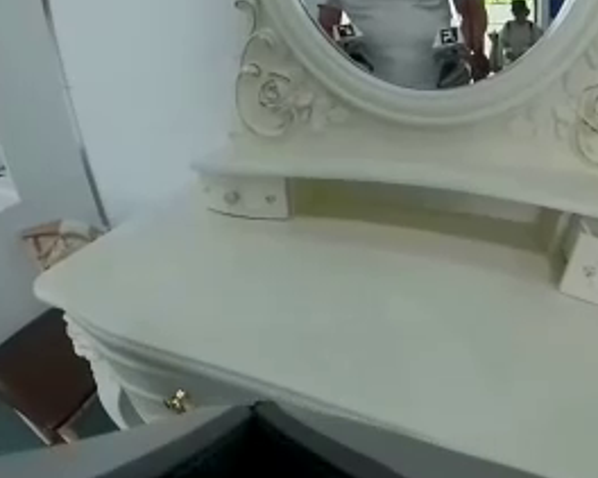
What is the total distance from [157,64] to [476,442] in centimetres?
86.1

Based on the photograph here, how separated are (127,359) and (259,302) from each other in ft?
0.61

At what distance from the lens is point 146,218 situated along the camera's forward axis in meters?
0.61

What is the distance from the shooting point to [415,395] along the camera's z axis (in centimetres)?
27.5

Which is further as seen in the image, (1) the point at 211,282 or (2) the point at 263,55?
(2) the point at 263,55

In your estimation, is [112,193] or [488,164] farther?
[112,193]

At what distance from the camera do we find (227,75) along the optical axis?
0.64 metres

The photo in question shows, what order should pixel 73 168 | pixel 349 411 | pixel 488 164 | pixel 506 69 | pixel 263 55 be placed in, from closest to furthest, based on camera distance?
pixel 349 411
pixel 506 69
pixel 488 164
pixel 263 55
pixel 73 168

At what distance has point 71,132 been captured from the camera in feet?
3.05

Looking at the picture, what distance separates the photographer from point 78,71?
828 mm

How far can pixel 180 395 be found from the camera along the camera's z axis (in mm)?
368

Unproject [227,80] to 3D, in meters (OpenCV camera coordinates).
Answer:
(-0.138, -0.318, 0.639)

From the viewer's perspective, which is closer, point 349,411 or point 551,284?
point 349,411

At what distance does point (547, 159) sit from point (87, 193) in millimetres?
1229

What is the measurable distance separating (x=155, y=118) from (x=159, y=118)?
0.055ft

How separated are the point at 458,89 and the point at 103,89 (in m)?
0.87

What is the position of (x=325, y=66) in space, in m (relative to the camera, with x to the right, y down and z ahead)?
(0.046, -0.277, 0.522)

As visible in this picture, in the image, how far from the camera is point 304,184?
1.885 feet

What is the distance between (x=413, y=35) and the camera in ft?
1.56

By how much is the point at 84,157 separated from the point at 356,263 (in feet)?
3.28

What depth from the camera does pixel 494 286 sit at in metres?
0.39

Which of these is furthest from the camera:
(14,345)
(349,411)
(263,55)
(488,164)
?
(14,345)

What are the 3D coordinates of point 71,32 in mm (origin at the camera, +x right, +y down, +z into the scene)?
(-635, -600, 767)
